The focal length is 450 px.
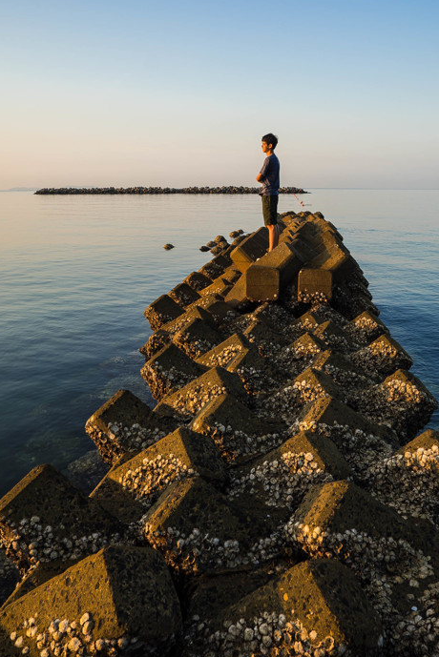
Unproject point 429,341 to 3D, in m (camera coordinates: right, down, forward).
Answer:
(6.68, 0.41, 13.80)

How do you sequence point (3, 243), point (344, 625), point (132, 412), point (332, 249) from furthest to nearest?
1. point (3, 243)
2. point (332, 249)
3. point (132, 412)
4. point (344, 625)

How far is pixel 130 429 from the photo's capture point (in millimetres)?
5774

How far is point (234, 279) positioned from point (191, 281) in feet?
7.48

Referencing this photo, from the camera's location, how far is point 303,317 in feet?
31.0

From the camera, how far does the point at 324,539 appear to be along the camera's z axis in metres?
3.55

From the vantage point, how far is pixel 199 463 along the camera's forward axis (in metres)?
4.48

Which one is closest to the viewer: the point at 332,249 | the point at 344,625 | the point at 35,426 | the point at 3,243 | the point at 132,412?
the point at 344,625

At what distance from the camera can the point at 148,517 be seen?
3.96 meters

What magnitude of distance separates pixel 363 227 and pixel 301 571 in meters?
47.7

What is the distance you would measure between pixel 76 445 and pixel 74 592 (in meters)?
5.44

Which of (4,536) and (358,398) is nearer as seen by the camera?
(4,536)

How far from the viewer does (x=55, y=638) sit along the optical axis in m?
2.97

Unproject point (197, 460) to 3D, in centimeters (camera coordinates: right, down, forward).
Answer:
(-20, 125, 448)

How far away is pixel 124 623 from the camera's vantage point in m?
2.82

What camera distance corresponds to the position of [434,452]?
15.0ft

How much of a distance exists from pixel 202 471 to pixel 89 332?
36.9 feet

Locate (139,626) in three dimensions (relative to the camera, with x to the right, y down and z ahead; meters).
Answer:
(-0.46, 1.75, 2.87)

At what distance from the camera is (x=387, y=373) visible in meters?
7.44

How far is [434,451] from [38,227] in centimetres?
4629

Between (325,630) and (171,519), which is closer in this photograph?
(325,630)

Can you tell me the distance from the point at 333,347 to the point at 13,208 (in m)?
80.7

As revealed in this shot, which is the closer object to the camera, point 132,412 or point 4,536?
point 4,536
